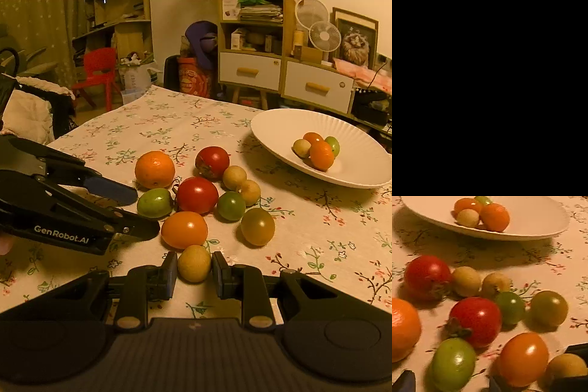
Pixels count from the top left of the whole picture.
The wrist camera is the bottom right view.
the orange tomato seen at (523,359) camera depth (mm):
160
the green tomato seen at (454,365) width across (mm):
26
depth at the white plate seen at (536,225) (mm):
317
